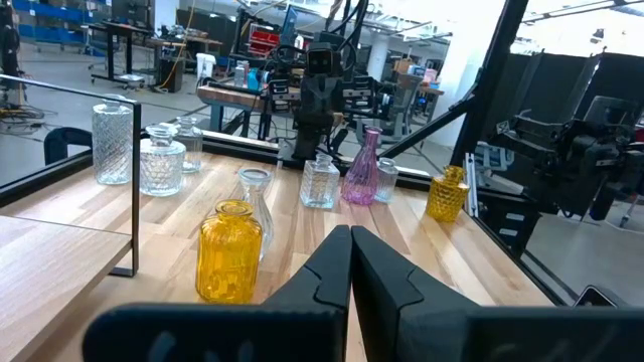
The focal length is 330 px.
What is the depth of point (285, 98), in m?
0.578
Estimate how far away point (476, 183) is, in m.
0.715
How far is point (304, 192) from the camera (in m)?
0.585
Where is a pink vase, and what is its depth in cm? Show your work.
Position in the image: (360, 179)
Endpoints: (355, 203), (374, 127)
Apparent size = √((374 - 355)² + (203 - 127)²) = 78 px
Real size ≈ 14.8 cm
Depth = focal length · real size / apparent size = 330 · 14.8 / 78 = 62.6 cm
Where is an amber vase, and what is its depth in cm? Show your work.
Position in the image: (231, 230)
Endpoints: (198, 248), (258, 255)
Apparent size = √((258 - 198)² + (255 - 248)²) = 60 px
Real size ≈ 5.7 cm
Depth = focal length · real size / apparent size = 330 · 5.7 / 60 = 31.4 cm
